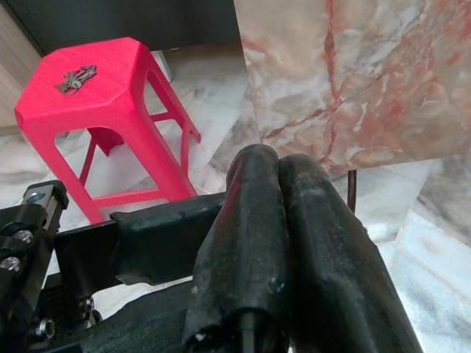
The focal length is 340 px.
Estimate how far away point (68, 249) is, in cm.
12.4
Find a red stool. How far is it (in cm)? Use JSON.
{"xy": [103, 102], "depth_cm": 74.6}
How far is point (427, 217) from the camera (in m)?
0.895
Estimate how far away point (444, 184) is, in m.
0.943
